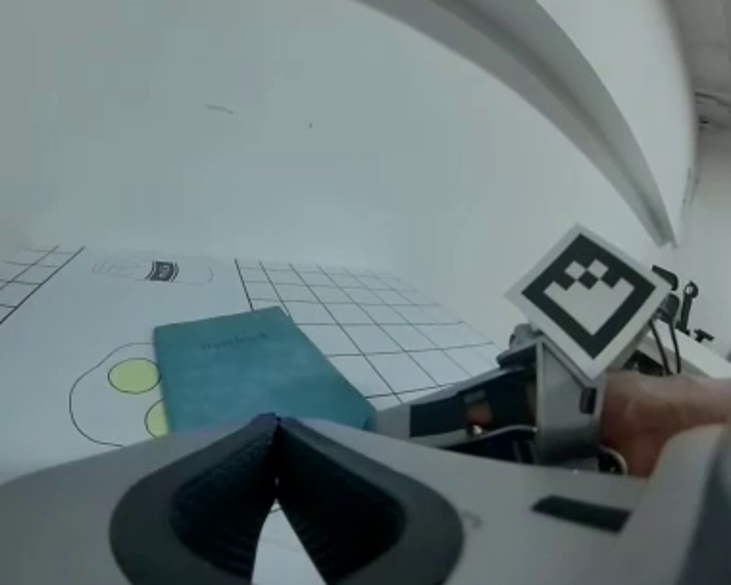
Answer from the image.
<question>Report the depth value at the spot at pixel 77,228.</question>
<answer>I'd say 341 millimetres.</answer>
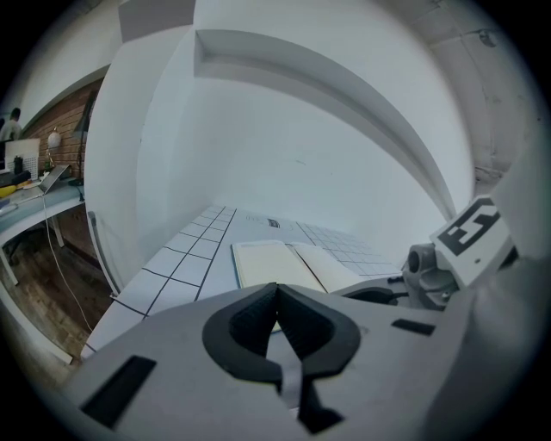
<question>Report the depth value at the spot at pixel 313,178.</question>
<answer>I'd say 597 millimetres.</answer>
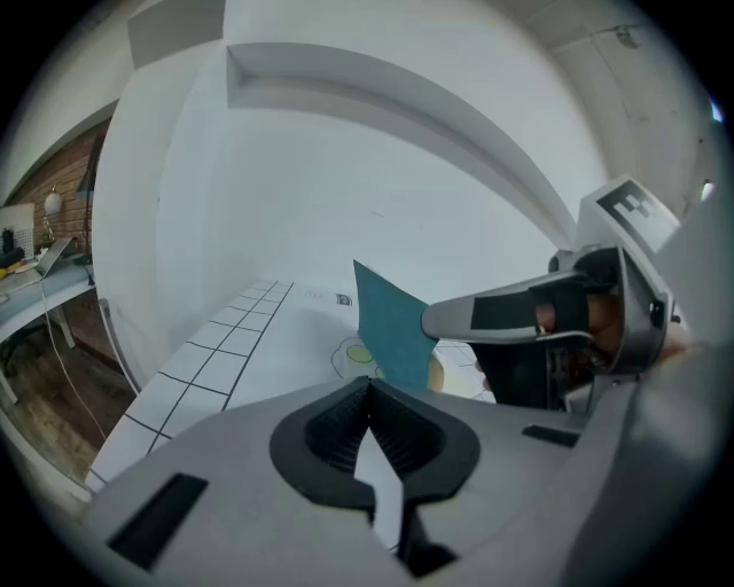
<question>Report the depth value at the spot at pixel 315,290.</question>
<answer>I'd say 537 millimetres.</answer>
